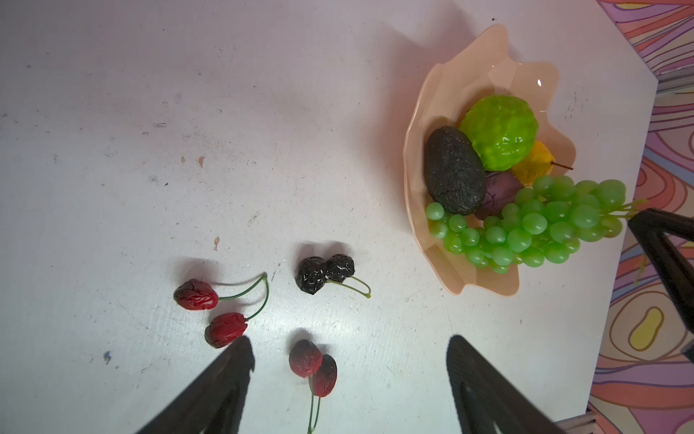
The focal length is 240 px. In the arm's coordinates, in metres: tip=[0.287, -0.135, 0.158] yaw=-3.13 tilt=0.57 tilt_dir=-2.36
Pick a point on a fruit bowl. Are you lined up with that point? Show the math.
Fruit bowl: at (480, 73)
Going straight down, the gripper lands at: (279, 259)
Error right in the image ≈ 0.205 m
Error up in the image ≈ 0.176 m
Image right, in the arm's axes = (cos(yaw), sin(yaw)) = (cos(-3.13), sin(-3.13)) = (-1.000, -0.012)
Image up, in the arm's axes = (-sin(yaw), cos(yaw)) = (0.012, -1.000)
Move = error right × image right + error up × image up = 0.205 × (-1.000, -0.012) + 0.176 × (0.012, -1.000) = (-0.203, -0.178) m
New position = tip + move = (0.287, -0.135) + (-0.203, -0.178) = (0.084, -0.313) m
Distance to move = √((-0.203)² + (-0.178)²) = 0.270 m
Lined up (within 0.02 m)? 0.270 ≥ 0.02, so no
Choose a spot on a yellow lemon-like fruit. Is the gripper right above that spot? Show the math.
Yellow lemon-like fruit: at (533, 167)
Going straight down, the gripper lands at: (279, 259)
Error right in the image ≈ 0.263 m
Error up in the image ≈ 0.083 m
Image right, in the arm's axes = (cos(yaw), sin(yaw)) = (cos(-3.13), sin(-3.13)) = (-1.000, -0.012)
Image up, in the arm's axes = (-sin(yaw), cos(yaw)) = (0.012, -1.000)
Move = error right × image right + error up × image up = 0.263 × (-1.000, -0.012) + 0.083 × (0.012, -1.000) = (-0.262, -0.086) m
New position = tip + move = (0.287, -0.135) + (-0.262, -0.086) = (0.025, -0.221) m
Distance to move = √((-0.262)² + (-0.086)²) = 0.276 m
Lined up (within 0.02 m)? 0.276 ≥ 0.02, so no
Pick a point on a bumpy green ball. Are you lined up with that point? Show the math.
Bumpy green ball: at (500, 125)
Going straight down, the gripper lands at: (279, 259)
Error right in the image ≈ 0.201 m
Error up in the image ≈ 0.119 m
Image right, in the arm's axes = (cos(yaw), sin(yaw)) = (cos(-3.13), sin(-3.13)) = (-1.000, -0.012)
Image up, in the arm's axes = (-sin(yaw), cos(yaw)) = (0.012, -1.000)
Move = error right × image right + error up × image up = 0.201 × (-1.000, -0.012) + 0.119 × (0.012, -1.000) = (-0.200, -0.121) m
New position = tip + move = (0.287, -0.135) + (-0.200, -0.121) = (0.087, -0.256) m
Distance to move = √((-0.200)² + (-0.121)²) = 0.234 m
Lined up (within 0.02 m)? 0.234 ≥ 0.02, so no
